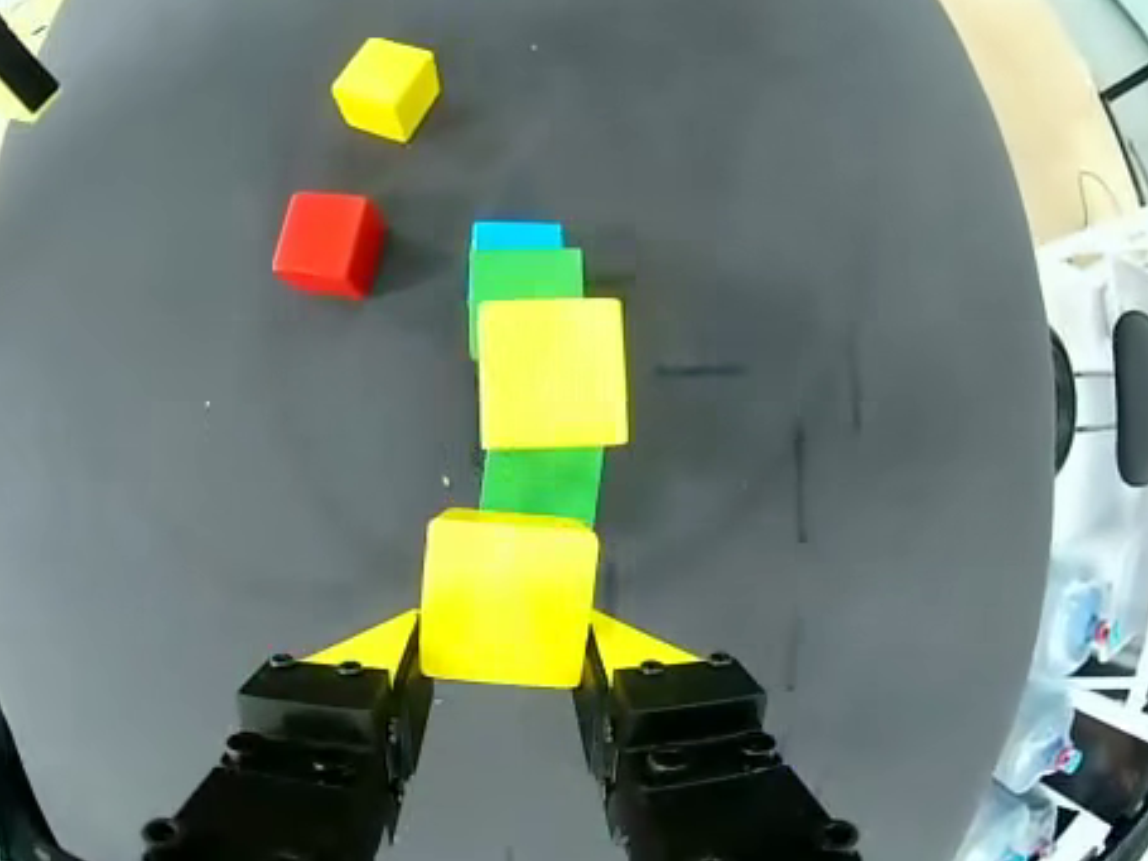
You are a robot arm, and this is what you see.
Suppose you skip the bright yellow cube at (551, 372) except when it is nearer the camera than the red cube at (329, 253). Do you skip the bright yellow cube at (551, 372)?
no
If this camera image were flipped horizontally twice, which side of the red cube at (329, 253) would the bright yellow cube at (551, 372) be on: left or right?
right
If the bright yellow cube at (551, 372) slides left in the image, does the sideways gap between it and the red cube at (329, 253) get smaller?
yes
